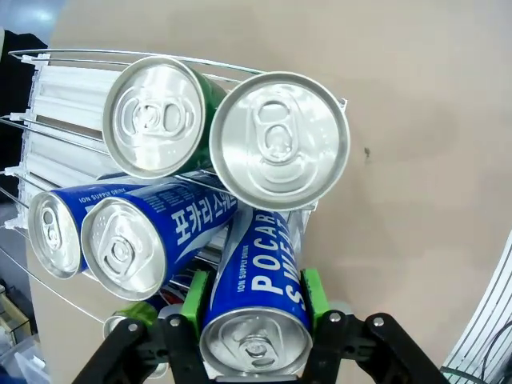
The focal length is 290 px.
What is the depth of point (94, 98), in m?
0.264
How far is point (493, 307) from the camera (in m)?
0.238
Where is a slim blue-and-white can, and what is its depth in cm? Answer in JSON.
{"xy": [254, 334], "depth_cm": 10.7}
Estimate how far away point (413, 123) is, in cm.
22.3
